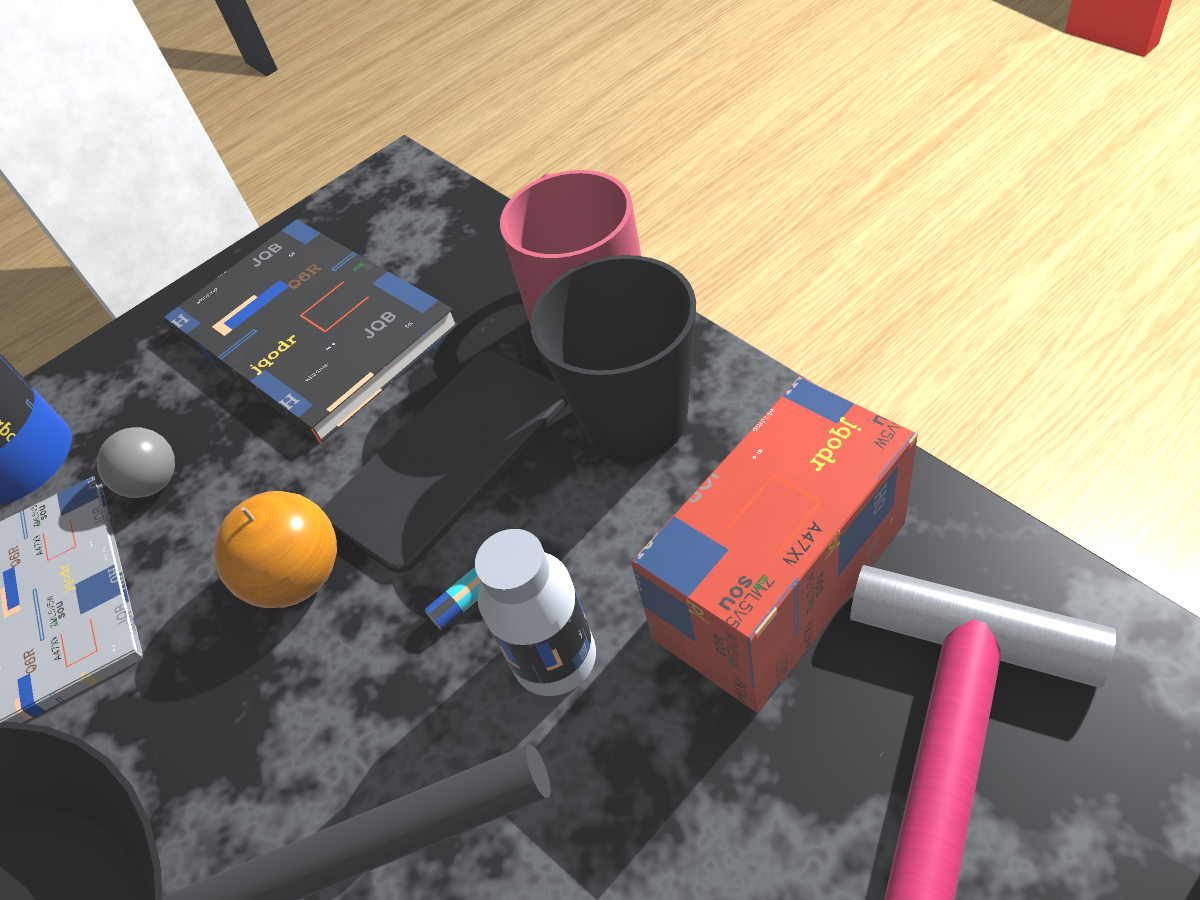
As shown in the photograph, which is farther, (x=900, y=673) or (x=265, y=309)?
(x=265, y=309)

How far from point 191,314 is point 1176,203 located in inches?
71.14

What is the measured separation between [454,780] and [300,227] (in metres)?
0.474

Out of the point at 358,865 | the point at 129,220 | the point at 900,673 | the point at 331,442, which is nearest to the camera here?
the point at 358,865

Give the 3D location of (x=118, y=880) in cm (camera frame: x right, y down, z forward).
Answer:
(-22.4, 20.0, 45.0)

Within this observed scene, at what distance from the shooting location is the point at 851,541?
43.9cm

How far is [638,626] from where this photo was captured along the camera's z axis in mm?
490

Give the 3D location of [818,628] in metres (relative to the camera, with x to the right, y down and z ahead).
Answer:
(0.105, 0.085, 0.464)

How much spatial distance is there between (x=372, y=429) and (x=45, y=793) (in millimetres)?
257

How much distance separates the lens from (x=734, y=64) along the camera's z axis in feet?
7.646

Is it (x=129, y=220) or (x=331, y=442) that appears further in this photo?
(x=129, y=220)

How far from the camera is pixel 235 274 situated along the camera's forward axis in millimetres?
697

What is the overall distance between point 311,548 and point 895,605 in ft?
0.957

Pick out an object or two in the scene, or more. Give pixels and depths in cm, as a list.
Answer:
- bottle [534, 613]: 41.9 cm
- cup [618, 333]: 56.1 cm

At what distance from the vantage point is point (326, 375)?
2.024ft

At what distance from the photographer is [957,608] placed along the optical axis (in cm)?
43.9

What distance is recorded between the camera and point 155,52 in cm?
165.7

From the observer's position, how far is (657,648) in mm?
481
